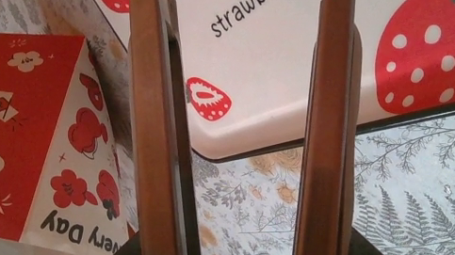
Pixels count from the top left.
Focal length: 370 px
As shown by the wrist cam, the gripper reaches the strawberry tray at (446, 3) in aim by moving up.
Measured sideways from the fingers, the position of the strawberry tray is 92 millimetres to the right.
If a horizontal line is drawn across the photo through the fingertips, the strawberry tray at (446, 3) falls above it.
